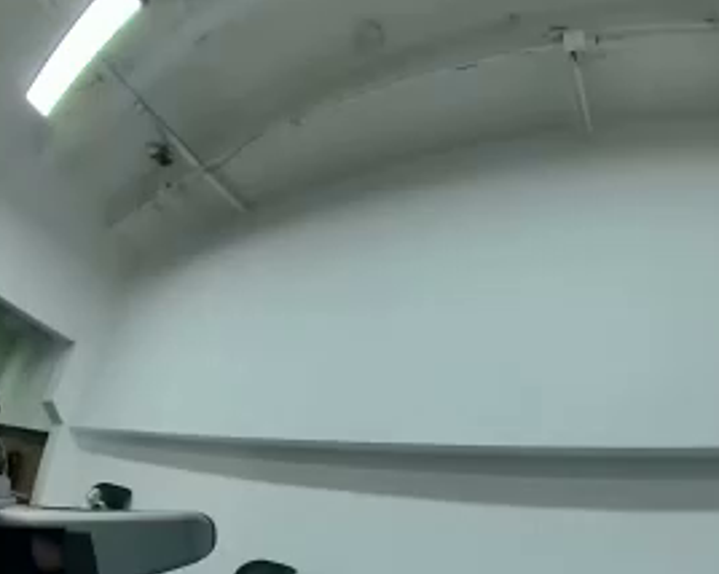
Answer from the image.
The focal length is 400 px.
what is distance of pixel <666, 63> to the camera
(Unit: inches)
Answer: Depth: 57.4 inches.
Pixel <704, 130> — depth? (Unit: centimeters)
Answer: I'd estimate 144.2 centimeters.
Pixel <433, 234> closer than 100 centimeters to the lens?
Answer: Nope.
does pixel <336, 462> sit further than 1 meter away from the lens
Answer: Yep.
